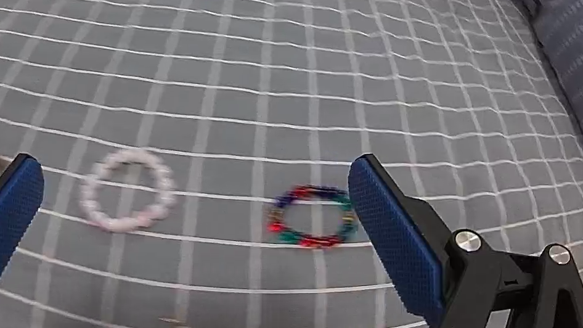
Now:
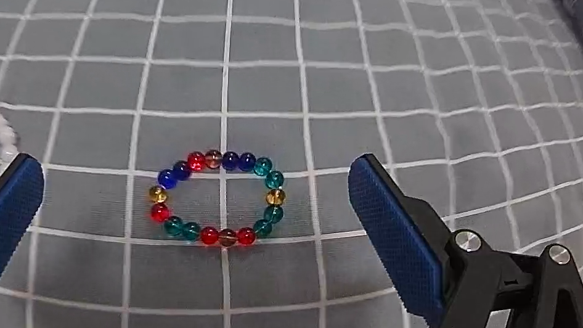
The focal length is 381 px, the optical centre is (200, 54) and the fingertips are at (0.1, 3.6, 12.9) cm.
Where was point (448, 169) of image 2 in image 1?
[459, 203]
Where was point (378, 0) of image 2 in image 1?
[414, 83]
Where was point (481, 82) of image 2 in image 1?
[485, 144]
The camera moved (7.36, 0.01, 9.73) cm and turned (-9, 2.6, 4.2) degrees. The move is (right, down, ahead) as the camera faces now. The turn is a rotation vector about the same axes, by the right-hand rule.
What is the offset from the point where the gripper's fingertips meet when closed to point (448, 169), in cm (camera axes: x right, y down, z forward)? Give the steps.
Match in image 1: (459, 203)
Lens distortion: too large to triangulate
Depth by eye ≈ 19.6 cm
Right of the camera ≈ 15.7 cm
Down from the camera ≈ 7.3 cm
From the fingertips = (right, down, depth) - fingertips = (15.7, 7.3, 19.6) - (0.1, 3.6, 12.9) = (15.6, 3.7, 6.7) cm
Would the fingertips close on that exact spot? no
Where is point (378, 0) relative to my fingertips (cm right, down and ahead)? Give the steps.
Match in image 1: (414, 83)
Lens distortion: too large to triangulate
Depth by eye ≈ 28.3 cm
Right of the camera ≈ 14.4 cm
Down from the camera ≈ -4.4 cm
From the fingertips = (right, down, depth) - fingertips = (14.4, -4.4, 28.3) - (0.1, 3.6, 12.9) = (14.3, -8.0, 15.4) cm
Would the fingertips close on that exact spot? no
